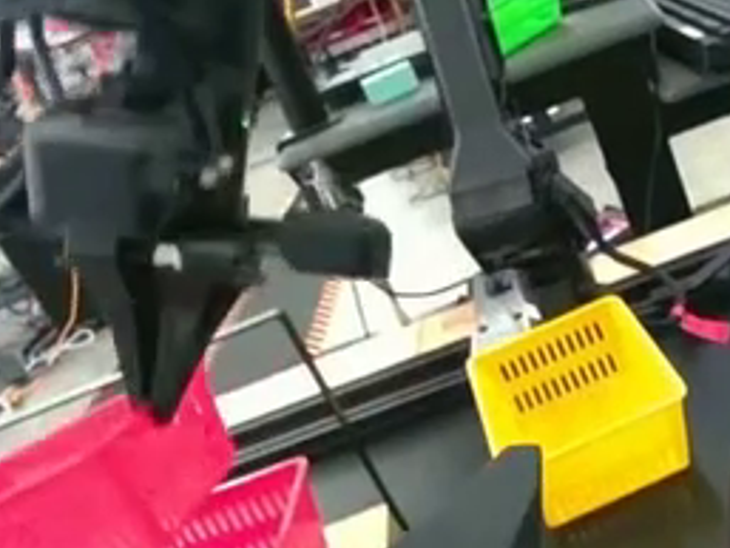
Input: Say which is more distant from the camera: the spot at (438, 35) or the spot at (651, 132). Format: JSON
Output: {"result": "spot at (651, 132)"}
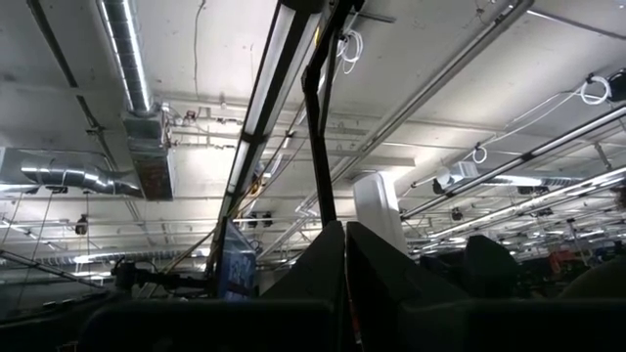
Input: Say which is more distant from the camera: the spot at (531, 226) or the spot at (502, 106). Format: JSON
Output: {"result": "spot at (531, 226)"}
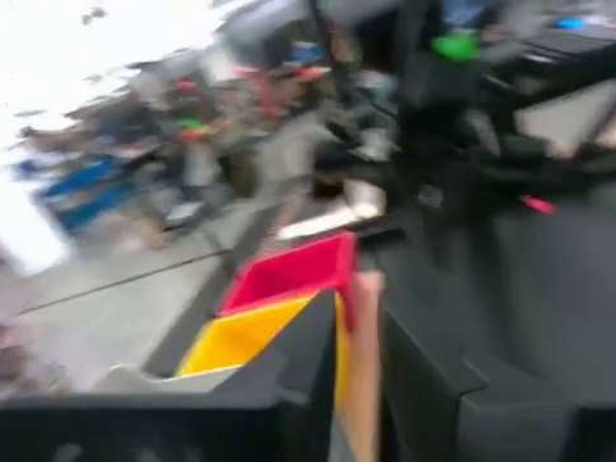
Input: Say which is more distant from the camera: the spot at (132, 285) or the spot at (176, 221). Format: JSON
Output: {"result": "spot at (176, 221)"}
